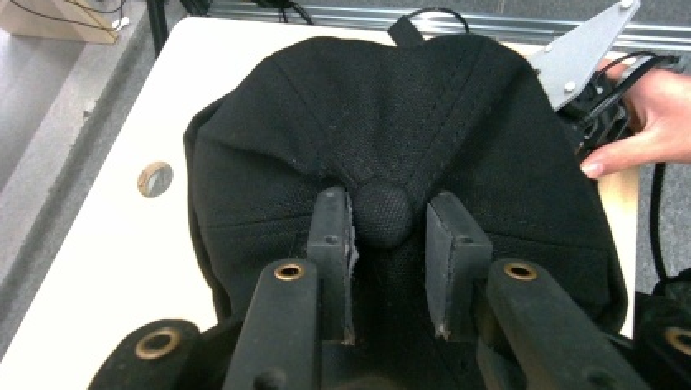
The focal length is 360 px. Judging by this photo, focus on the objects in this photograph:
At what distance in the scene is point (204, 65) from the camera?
483 millimetres

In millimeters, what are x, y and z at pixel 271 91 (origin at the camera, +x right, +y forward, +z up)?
(-25, 124, 36)

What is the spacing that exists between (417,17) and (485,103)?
1279 mm

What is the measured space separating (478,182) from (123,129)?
508 millimetres

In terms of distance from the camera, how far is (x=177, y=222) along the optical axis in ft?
1.349

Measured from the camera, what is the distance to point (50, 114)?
4.363 ft

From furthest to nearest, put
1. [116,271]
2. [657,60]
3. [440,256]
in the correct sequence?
[116,271], [657,60], [440,256]

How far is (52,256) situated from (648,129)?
1.466m

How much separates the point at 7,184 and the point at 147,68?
62.9 centimetres

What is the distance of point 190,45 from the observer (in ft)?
1.646

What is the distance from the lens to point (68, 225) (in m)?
1.165

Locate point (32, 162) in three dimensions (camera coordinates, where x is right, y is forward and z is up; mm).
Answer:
(-1111, 1270, 115)

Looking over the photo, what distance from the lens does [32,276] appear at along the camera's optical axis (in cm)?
113.4

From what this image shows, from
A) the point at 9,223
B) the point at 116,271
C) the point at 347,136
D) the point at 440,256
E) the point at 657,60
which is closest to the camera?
the point at 440,256

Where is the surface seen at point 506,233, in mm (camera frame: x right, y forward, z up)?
(46, 102, -11)

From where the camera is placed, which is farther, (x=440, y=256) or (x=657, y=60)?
(x=657, y=60)

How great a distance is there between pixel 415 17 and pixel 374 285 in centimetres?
131.7

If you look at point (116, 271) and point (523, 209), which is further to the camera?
point (116, 271)

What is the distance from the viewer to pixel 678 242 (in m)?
0.905

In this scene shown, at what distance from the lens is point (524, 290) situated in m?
0.064

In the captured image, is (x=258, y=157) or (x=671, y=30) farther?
(x=671, y=30)

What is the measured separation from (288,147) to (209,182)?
1.38 inches

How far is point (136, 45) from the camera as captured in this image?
1.405 meters
